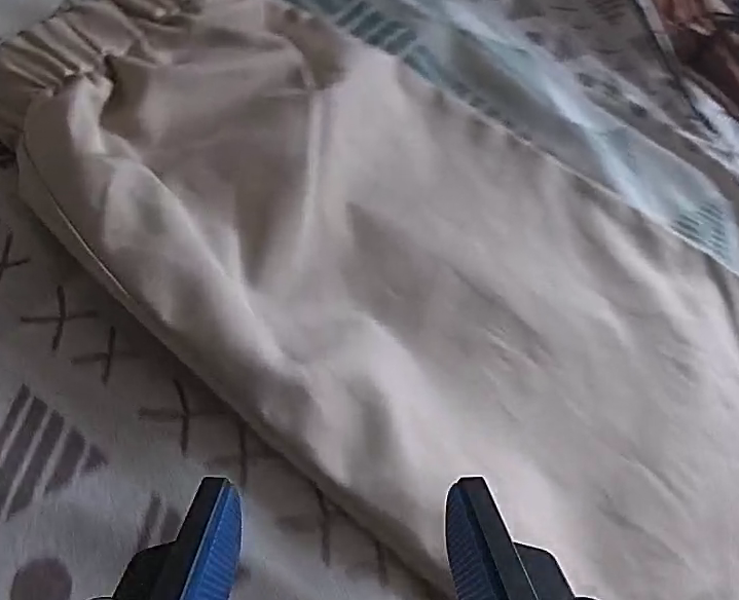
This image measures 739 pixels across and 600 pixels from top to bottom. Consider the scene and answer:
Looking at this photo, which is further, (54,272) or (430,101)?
(430,101)

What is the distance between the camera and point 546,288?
0.257 m

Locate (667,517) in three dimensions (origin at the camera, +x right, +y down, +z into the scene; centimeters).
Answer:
(11.5, 8.1, 21.3)

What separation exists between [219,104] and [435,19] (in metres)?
0.179

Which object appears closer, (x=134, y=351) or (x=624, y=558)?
(x=134, y=351)

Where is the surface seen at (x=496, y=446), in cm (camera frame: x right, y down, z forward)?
(4.2, 4.8, 20.3)

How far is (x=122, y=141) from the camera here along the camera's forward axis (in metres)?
0.184

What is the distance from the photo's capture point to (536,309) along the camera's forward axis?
0.247m

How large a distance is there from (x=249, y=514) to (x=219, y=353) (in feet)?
0.136

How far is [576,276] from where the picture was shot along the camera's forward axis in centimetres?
27.1

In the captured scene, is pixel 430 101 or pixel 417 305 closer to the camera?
pixel 417 305

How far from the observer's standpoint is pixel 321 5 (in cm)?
30.4

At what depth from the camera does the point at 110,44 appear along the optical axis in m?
0.200

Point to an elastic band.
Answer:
(87, 48)

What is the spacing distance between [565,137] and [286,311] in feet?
0.713

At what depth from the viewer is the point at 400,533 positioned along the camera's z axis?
157 millimetres

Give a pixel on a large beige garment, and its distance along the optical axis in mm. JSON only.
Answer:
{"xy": [436, 254], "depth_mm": 239}

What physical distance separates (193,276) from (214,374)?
0.088ft

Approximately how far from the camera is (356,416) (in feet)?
0.558
